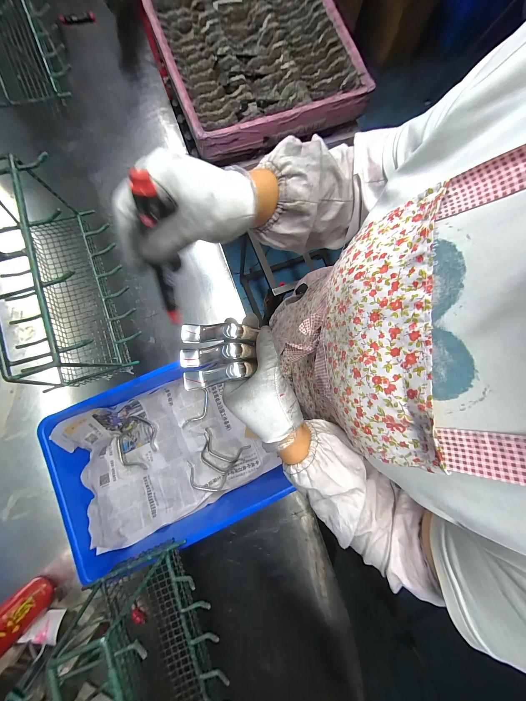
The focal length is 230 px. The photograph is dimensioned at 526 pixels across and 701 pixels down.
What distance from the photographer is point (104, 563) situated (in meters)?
0.461

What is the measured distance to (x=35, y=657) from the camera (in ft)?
1.861

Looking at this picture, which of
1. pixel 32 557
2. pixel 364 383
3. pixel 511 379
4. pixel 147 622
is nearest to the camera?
pixel 511 379

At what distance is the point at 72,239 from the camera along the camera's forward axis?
46.5 centimetres

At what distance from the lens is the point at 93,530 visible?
0.489 meters

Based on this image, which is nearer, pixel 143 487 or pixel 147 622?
pixel 147 622

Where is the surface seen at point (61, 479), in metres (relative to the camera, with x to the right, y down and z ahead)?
(-0.424, 0.272, 0.487)

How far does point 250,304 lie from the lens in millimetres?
1348

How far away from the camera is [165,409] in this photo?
0.613m

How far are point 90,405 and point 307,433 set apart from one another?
1.653ft

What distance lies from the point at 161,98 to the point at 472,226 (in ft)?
3.842

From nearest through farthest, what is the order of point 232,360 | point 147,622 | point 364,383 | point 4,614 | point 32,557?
point 364,383 < point 232,360 < point 147,622 < point 4,614 < point 32,557

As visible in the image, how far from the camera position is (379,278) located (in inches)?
7.27

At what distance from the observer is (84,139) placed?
0.788 m

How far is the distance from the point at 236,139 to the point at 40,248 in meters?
0.564

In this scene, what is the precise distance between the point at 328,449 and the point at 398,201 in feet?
0.809

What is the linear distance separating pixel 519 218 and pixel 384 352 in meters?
0.107

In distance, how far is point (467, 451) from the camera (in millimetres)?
141

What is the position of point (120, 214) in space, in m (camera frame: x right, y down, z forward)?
(-0.098, -0.094, 0.160)

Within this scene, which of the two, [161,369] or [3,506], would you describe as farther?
[3,506]

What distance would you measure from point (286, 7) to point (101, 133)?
681 mm

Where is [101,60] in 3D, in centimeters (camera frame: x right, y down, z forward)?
(-60.2, -107.9, 86.1)

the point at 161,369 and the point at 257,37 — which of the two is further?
the point at 257,37
